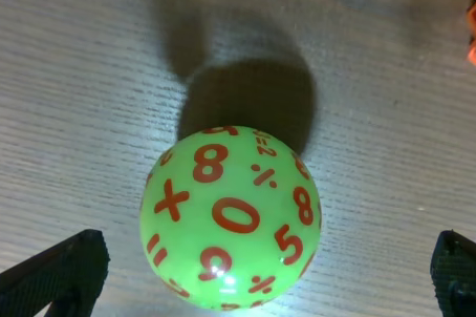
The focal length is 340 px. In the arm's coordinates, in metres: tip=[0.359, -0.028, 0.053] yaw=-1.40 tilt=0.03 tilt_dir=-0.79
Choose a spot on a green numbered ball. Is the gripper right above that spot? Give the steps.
Green numbered ball: at (232, 210)
Going straight down, the gripper lands at: (260, 242)
Gap right in the picture ≈ -0.008 m
Gap up in the picture ≈ 0.007 m
Picture right, in the arm's axes = (cos(yaw), sin(yaw)) = (cos(-1.40), sin(-1.40)) = (0.170, -0.985)
Picture up, in the arm's axes = (-sin(yaw), cos(yaw)) = (0.985, 0.170)
Move = gap right × picture right + gap up × picture up = -0.008 × (0.170, -0.985) + 0.007 × (0.985, 0.170) = (0.006, 0.009) m
New position = tip + move = (0.359, -0.028) + (0.006, 0.009) = (0.365, -0.019) m
Length of the move = √(0.006² + 0.009²) = 0.011 m
Lined up (within 0.02 m)? 0.011 < 0.02, so yes
